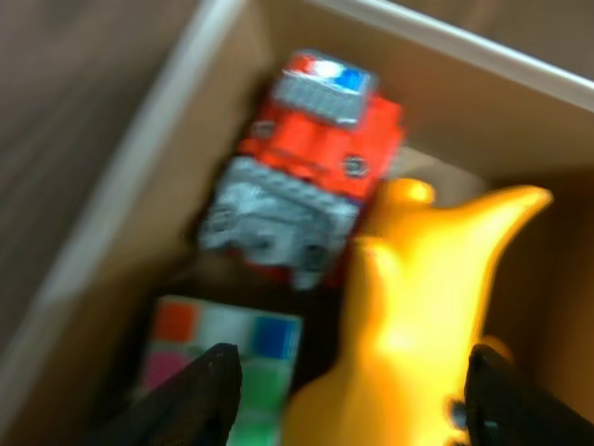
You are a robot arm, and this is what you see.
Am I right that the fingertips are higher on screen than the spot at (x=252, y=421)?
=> yes
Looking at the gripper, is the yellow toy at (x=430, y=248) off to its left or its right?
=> right
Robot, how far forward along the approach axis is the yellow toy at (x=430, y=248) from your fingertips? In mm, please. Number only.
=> 52
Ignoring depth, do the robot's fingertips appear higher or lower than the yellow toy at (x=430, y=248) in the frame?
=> lower
